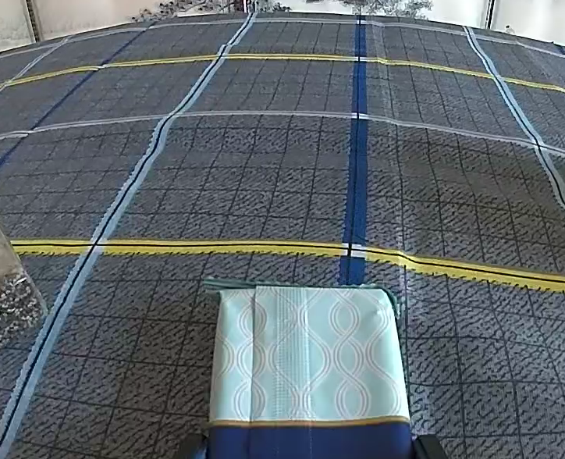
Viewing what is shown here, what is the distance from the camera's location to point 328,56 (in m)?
0.342

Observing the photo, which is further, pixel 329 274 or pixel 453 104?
pixel 453 104

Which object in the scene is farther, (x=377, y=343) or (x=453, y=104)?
(x=453, y=104)

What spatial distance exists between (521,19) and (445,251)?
925 millimetres

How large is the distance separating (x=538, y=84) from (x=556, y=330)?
0.827 ft

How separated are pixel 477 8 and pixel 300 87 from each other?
2.529 ft

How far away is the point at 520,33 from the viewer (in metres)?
0.872

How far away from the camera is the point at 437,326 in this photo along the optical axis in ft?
0.486

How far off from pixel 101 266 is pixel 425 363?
0.124 meters

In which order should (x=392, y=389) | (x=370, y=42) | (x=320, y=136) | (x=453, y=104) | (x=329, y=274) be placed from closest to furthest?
(x=392, y=389)
(x=329, y=274)
(x=320, y=136)
(x=453, y=104)
(x=370, y=42)

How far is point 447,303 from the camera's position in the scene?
0.512 ft

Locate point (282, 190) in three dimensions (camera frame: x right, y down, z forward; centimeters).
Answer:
(0.0, -1.7, 20.9)

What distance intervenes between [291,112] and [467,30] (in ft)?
0.871

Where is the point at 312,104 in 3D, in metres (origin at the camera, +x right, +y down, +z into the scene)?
(0.017, -0.073, 0.275)

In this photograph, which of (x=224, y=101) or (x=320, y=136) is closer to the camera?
(x=320, y=136)

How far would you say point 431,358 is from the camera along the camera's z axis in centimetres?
13.9

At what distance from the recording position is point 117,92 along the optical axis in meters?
0.313

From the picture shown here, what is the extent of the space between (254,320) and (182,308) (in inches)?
1.52

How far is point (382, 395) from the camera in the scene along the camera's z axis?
0.112 meters

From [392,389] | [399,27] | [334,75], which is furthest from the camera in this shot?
[399,27]

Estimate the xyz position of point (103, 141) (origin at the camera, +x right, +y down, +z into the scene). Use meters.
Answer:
(-0.100, -0.052, 0.256)

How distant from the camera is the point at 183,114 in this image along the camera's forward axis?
0.898 ft

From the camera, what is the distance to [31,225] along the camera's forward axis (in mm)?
202
